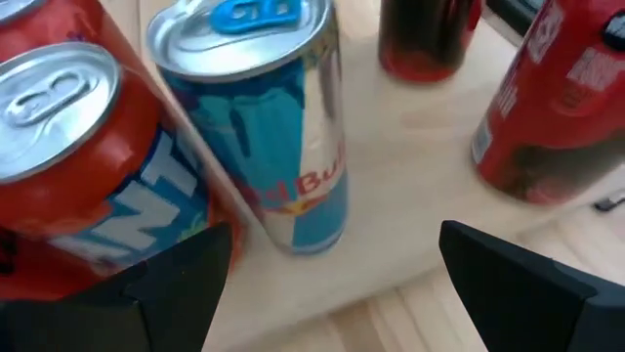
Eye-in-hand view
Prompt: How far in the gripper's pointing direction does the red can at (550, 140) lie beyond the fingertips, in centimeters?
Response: 4.0 centimeters.

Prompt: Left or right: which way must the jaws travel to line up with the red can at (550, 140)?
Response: Right.

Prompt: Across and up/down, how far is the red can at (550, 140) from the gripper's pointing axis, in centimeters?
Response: 9.6 centimeters to the right / 2.3 centimeters up.

